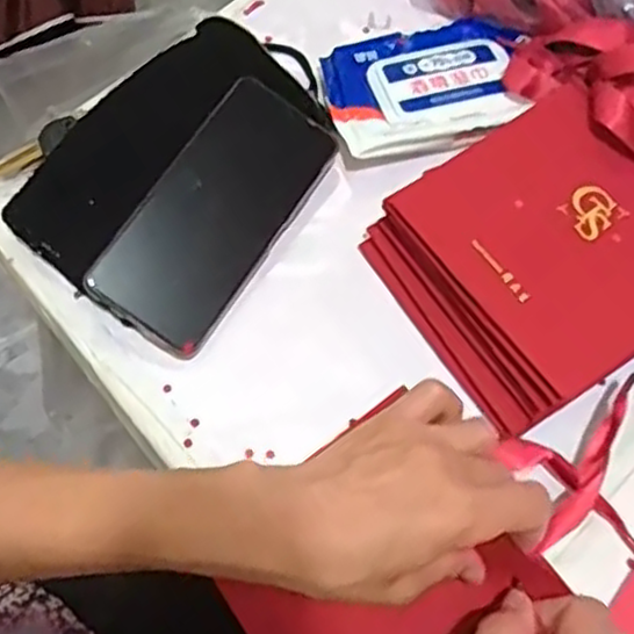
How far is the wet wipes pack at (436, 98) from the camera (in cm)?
52.5
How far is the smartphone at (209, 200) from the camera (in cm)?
48.0
